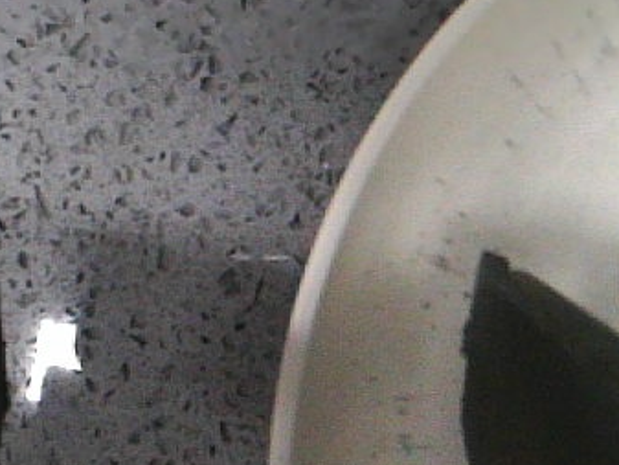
What is the depth value of point [513, 274] in cm? Number only.
11.5
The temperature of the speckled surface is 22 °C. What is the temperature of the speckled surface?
The speckled surface is at 22 °C.
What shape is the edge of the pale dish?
Its edge is curved, like part of a circle.
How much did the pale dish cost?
Can't tell from the photo.
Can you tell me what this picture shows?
It shows part of a pale, scuffed round dish with a dark object over it, on a shiny grey speckled surface.
